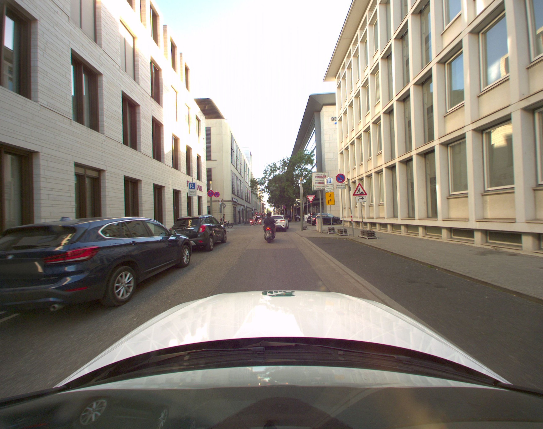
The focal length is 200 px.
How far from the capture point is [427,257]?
5.87 m

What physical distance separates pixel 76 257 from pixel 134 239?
108 centimetres

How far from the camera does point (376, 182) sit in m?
13.3

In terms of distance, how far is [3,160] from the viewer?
5595 millimetres

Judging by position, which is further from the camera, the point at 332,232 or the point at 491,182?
the point at 332,232

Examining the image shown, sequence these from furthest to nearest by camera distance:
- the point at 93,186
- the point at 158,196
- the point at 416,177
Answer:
the point at 158,196 > the point at 416,177 > the point at 93,186

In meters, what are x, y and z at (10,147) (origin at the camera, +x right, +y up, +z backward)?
(-7.46, 1.84, -5.72)

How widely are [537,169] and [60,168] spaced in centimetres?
1422

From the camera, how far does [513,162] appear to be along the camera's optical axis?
561 cm

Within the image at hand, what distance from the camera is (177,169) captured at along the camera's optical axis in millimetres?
15788

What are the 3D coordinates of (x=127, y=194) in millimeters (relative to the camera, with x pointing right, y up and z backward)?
(-7595, 973, -10418)

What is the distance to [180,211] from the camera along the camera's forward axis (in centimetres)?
1589

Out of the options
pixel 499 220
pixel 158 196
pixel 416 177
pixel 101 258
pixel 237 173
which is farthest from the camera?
pixel 237 173

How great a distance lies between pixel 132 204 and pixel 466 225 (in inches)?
588

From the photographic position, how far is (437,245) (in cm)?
742

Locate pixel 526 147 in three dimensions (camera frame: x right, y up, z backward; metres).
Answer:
(6.76, 1.75, -5.46)

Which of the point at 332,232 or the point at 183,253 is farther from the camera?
the point at 332,232

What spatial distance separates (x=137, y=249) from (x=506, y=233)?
993cm

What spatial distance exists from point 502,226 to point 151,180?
1539cm

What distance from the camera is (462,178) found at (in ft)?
25.1

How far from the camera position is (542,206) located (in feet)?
17.2

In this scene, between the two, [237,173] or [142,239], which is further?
[237,173]

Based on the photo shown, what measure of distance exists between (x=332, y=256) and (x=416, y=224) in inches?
204
